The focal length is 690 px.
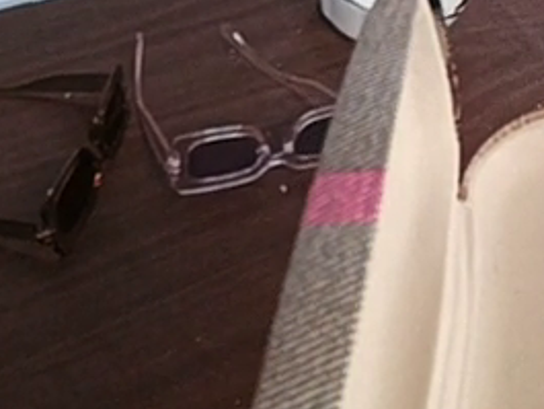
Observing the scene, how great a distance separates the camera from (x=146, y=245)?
0.425 meters

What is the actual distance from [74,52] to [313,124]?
0.212 m

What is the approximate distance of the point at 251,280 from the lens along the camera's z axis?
0.419 metres

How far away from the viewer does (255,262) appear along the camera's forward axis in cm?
42.8

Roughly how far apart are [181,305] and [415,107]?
29.8 cm

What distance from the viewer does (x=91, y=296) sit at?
0.393 metres

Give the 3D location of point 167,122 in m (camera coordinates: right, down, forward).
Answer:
(-0.077, -0.060, 0.499)

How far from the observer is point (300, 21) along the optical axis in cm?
61.1

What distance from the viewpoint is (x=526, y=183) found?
16.0cm

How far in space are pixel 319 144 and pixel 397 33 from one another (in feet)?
1.193

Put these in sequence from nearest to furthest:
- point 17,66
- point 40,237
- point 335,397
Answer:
point 335,397
point 40,237
point 17,66

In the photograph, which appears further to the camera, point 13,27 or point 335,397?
point 13,27

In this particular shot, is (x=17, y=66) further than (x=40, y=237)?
Yes

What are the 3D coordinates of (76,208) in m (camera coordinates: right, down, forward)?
(-0.119, 0.003, 0.412)

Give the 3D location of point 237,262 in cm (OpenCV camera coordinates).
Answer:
(-2.2, 3.6, 42.6)

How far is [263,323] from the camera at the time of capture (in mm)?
400

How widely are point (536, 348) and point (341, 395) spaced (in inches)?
2.91

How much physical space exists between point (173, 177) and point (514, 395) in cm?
34.1

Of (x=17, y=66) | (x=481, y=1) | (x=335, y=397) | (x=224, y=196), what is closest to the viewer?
(x=335, y=397)

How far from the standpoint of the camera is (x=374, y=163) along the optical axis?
102mm

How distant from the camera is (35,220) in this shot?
1.388ft

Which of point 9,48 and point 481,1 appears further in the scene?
point 481,1

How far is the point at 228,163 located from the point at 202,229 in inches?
1.91
